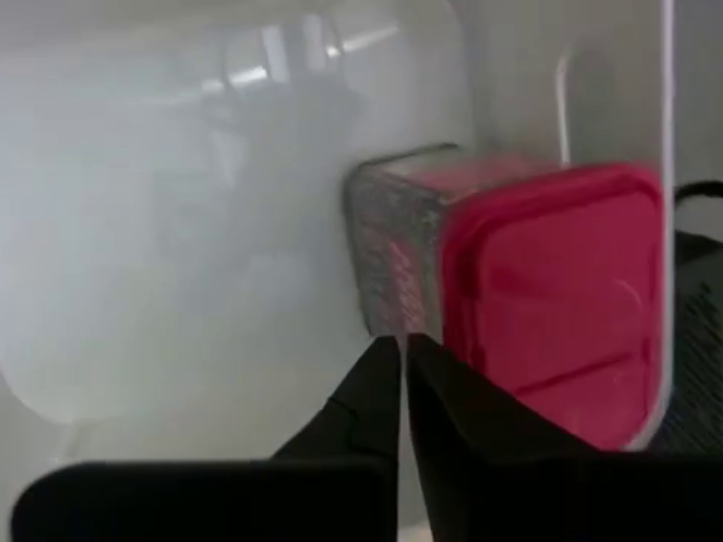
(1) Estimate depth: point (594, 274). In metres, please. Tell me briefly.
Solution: In camera coordinates, point (594, 274) has a depth of 0.097m.
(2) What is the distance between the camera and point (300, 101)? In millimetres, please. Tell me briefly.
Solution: The camera is separated from point (300, 101) by 155mm.
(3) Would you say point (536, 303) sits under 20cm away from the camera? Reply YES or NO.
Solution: YES
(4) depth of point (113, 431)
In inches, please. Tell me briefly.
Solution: The camera sees point (113, 431) at a depth of 7.1in.
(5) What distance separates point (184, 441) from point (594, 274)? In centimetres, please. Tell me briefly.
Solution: A straight line from point (184, 441) to point (594, 274) would be 15.9cm long.
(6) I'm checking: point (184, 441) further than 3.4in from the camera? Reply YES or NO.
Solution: YES
